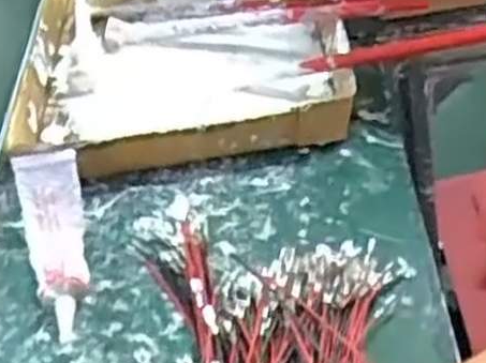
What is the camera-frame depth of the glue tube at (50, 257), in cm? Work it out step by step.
Edge pixels: (40, 153), (68, 341)
Real span across the view ≈ 11.4 cm
Span in the image = √((68 − 40)² + (341 − 153)²) = 190 px
Focal length ≈ 860 px
Depth = focal length × real span ÷ span in the image = 860 × 11.4 ÷ 190 = 51.6 cm
